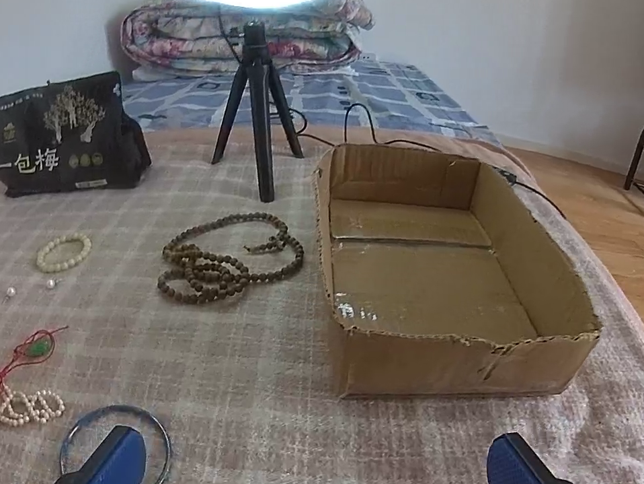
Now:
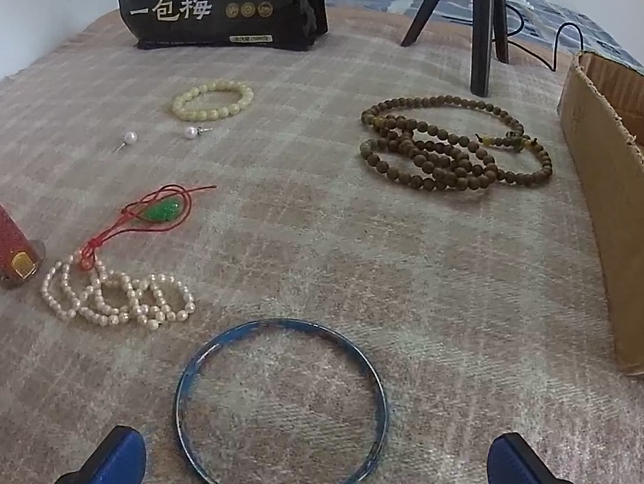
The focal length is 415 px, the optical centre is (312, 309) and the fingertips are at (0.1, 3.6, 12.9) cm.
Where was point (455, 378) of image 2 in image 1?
[209, 423]
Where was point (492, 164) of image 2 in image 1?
[245, 272]
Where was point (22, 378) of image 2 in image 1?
out of view
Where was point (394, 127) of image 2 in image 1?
[183, 257]
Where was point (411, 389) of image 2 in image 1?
[184, 433]
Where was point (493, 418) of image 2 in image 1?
[233, 442]
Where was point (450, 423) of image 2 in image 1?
[207, 448]
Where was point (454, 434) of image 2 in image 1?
[210, 454]
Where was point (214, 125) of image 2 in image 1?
[65, 274]
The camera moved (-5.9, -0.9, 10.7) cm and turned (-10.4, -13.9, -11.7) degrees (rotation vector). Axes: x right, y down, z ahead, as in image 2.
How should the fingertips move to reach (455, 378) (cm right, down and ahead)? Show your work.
Same point in image 1: (209, 423)
Lens distortion: too large to triangulate
Depth ~ 13.7 cm
Right of the camera ~ 5.0 cm
Down from the camera ~ 2.4 cm
From the fingertips = (right, down, depth) - fingertips = (5.0, 2.4, 13.7) - (0.1, 3.6, 12.9) = (4.9, -1.2, 0.8) cm
Between the fingers? maybe
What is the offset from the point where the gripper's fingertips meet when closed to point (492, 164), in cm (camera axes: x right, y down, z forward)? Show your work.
Same point in image 1: (245, 272)
Lens distortion: too large to triangulate
Depth ~ 19.5 cm
Right of the camera ~ 9.5 cm
Down from the camera ~ -7.7 cm
From the fingertips = (right, down, depth) - fingertips = (9.5, -7.7, 19.5) - (0.1, 3.6, 12.9) = (9.4, -11.3, 6.6) cm
Between the fingers? no
